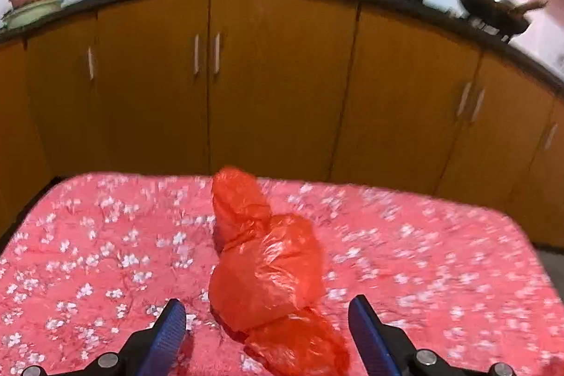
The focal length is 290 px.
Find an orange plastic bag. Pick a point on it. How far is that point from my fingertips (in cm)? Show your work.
Where the fingertips would meet: pixel (268, 302), depth ≈ 13.1 cm
Orange plastic bag: pixel (265, 283), depth ≈ 12.7 cm
Ahead = object depth - fingertip depth = 12.7 - 13.1 = -0.4 cm
Right of the fingertips ≈ -0.2 cm
Down from the fingertips ≈ -1.0 cm
Total distance = √(ahead² + right² + down²) = √((-0.4)² + (-0.2)² + (-1.0)²) = 1.1 cm
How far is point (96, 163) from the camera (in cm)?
92.6
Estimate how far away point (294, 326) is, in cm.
12.3
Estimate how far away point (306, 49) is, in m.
0.624
